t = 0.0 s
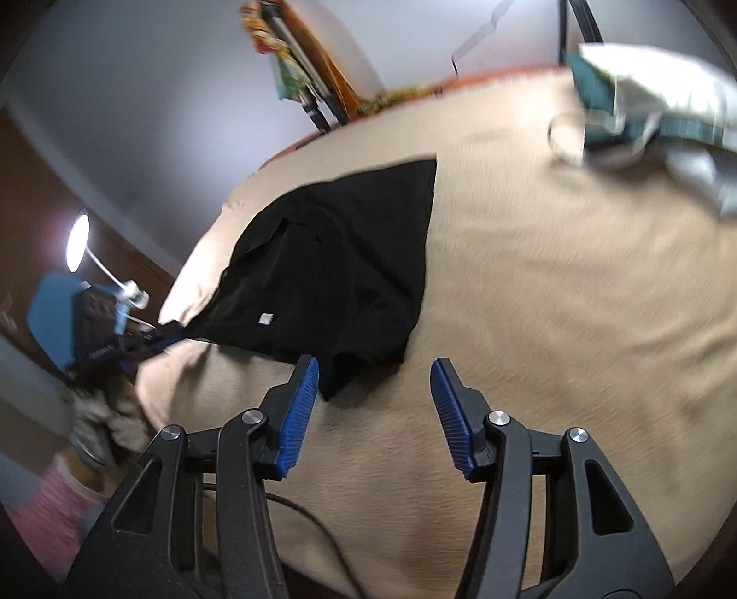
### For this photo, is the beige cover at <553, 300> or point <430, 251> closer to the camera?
beige cover at <553, 300>

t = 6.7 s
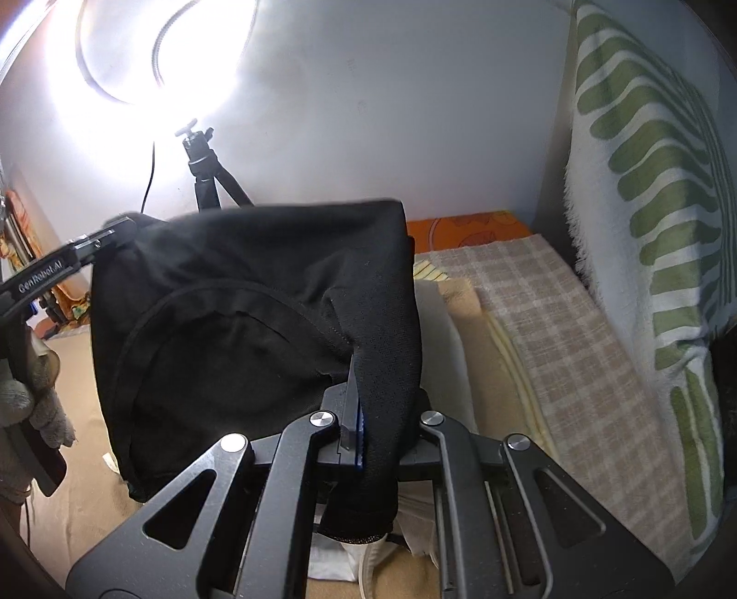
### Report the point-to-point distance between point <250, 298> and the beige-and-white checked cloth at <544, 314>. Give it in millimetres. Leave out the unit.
289

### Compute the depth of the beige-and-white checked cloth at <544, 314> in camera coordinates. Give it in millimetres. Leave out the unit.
269

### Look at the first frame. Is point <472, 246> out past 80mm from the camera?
Yes.

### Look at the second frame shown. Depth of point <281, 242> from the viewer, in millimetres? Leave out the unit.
183

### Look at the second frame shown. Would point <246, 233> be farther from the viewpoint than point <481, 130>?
No.

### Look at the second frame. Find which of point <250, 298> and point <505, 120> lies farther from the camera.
point <505, 120>

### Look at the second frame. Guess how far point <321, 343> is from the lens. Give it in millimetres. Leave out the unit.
159

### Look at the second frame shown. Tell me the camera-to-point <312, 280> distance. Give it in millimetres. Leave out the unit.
182

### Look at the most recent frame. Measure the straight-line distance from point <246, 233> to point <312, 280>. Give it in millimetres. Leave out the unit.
57

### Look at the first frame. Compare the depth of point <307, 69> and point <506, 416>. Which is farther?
point <307, 69>

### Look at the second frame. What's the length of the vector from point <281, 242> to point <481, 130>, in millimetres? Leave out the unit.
313

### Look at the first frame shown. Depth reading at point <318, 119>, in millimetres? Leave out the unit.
483

